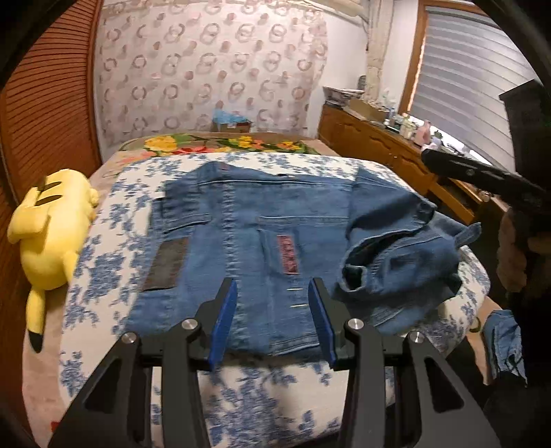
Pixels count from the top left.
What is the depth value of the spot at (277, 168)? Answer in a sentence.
The spot at (277, 168) sits 15.7 inches from the camera.

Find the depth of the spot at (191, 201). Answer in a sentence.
From the viewpoint of this photo, the spot at (191, 201) is 9.2 inches away.

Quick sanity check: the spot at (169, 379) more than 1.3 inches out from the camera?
Yes

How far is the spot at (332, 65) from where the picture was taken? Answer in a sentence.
The spot at (332, 65) sits 67.5 inches from the camera.

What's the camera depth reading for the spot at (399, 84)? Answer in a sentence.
From the viewpoint of this photo, the spot at (399, 84) is 55.8 inches away.

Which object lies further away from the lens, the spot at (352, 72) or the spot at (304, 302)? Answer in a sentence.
In terms of distance to the camera, between the spot at (352, 72) and the spot at (304, 302) the larger belongs to the spot at (352, 72).

